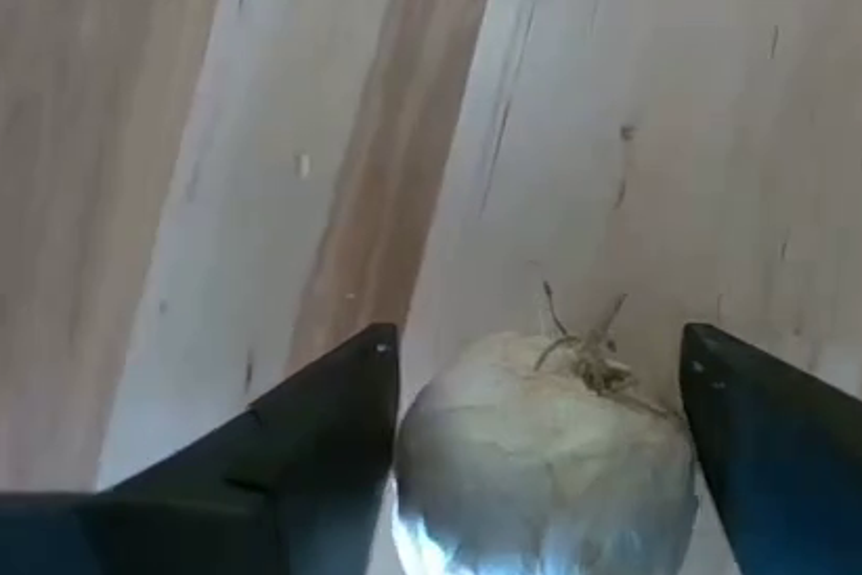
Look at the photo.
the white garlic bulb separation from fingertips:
25 millimeters
